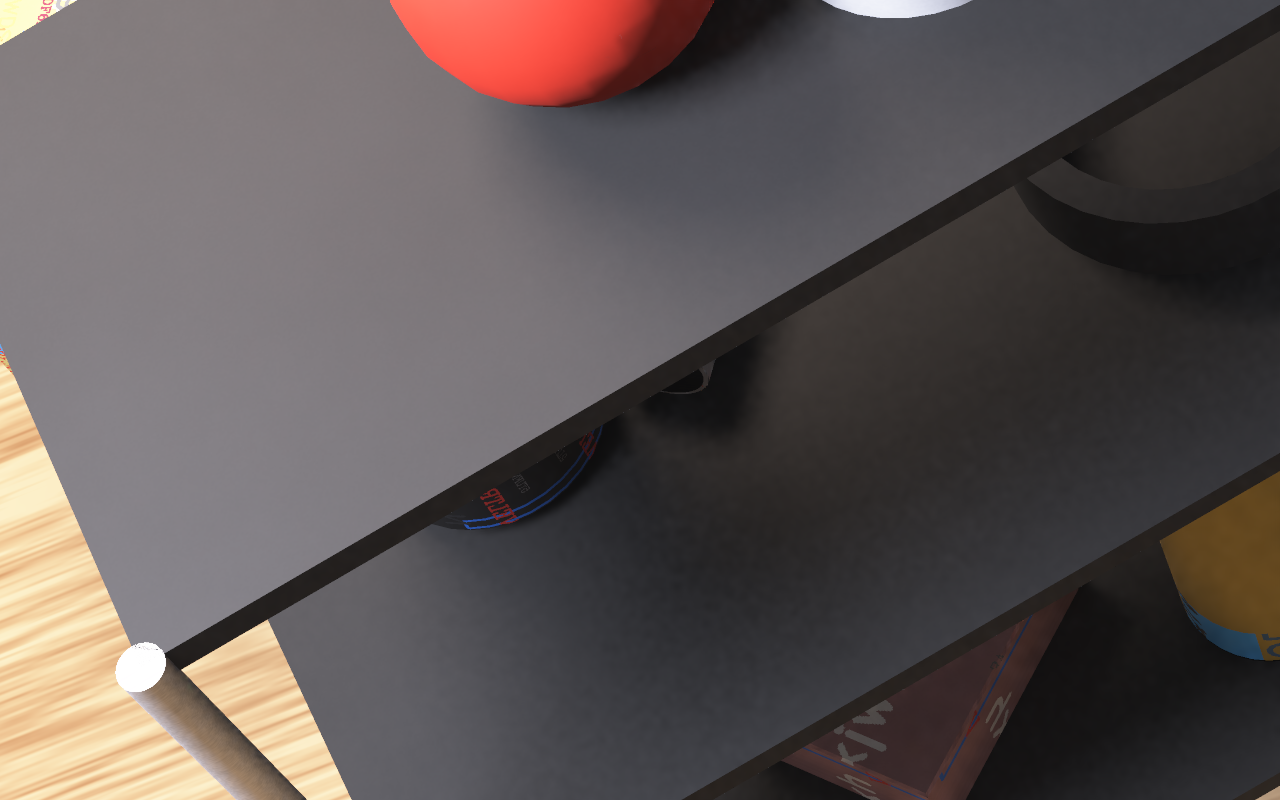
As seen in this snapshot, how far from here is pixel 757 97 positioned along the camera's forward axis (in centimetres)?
69.2

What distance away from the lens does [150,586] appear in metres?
0.678

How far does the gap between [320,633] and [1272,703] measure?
0.270 meters

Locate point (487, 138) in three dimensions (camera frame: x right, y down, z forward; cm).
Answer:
(-3.1, -5.4, 70.7)

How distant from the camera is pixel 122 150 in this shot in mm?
734

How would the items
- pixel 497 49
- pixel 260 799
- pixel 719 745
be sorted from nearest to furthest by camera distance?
pixel 497 49 → pixel 260 799 → pixel 719 745

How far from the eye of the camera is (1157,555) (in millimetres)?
977

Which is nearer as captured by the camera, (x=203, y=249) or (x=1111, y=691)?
(x=203, y=249)

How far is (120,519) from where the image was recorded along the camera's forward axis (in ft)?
2.257

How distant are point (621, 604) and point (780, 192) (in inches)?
7.11

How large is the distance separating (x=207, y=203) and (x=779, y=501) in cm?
18.1

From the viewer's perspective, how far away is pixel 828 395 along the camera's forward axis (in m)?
0.844

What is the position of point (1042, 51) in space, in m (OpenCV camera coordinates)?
(0.079, -0.069, 0.678)

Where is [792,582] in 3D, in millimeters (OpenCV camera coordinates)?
(36, 44, 822)

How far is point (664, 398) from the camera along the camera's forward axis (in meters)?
0.858

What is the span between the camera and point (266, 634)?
41.77 inches

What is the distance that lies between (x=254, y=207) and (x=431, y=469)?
3.15 inches

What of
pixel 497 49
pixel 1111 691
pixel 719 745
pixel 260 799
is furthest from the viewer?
pixel 1111 691

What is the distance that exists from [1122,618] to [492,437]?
0.346m

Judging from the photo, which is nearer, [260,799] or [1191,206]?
[260,799]

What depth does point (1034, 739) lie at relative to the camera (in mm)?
961

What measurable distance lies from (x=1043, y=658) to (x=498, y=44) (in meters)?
0.367
